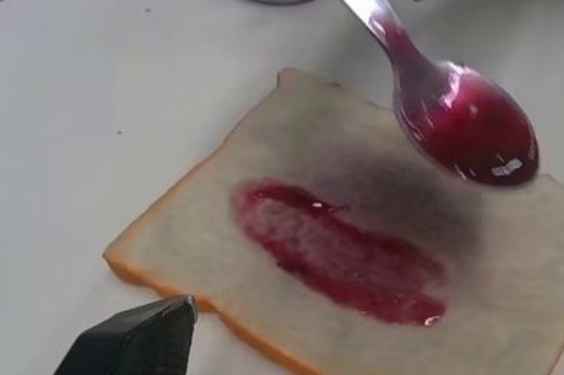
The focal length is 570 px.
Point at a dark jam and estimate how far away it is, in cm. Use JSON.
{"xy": [377, 274], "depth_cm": 16.8}
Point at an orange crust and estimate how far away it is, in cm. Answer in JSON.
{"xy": [133, 274], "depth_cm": 17.2}
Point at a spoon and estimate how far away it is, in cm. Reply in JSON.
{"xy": [463, 130], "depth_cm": 13.3}
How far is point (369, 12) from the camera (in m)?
0.139
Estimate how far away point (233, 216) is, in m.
0.181
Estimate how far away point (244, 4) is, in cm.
26.5
